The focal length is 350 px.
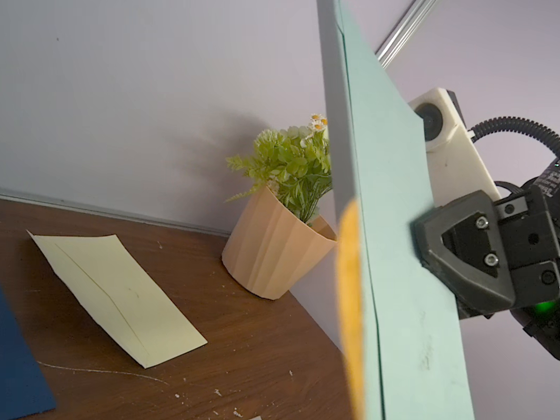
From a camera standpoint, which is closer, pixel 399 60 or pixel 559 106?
pixel 559 106

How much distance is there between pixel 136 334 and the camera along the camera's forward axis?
464mm

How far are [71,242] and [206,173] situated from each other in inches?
10.51

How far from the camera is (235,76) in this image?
66.8 centimetres

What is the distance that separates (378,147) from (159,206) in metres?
0.629

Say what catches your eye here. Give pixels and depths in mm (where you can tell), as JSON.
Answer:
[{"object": "orange seal", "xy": [348, 290]}, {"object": "envelope", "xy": [406, 317], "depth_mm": 121}]

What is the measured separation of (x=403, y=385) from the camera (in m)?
0.106

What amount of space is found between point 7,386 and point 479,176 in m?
0.409

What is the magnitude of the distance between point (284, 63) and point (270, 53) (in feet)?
0.127

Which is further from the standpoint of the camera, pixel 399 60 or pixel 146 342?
pixel 399 60

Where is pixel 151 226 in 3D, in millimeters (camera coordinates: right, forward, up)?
(-214, 691, -32)

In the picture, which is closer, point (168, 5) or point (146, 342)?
point (146, 342)

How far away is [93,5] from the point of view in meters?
0.503

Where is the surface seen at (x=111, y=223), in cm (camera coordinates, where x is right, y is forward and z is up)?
(-25.1, 63.2, -2.5)

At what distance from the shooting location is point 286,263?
69.4 cm

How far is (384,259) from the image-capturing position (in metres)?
0.123

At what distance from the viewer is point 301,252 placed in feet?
2.264

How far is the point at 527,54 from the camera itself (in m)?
0.642
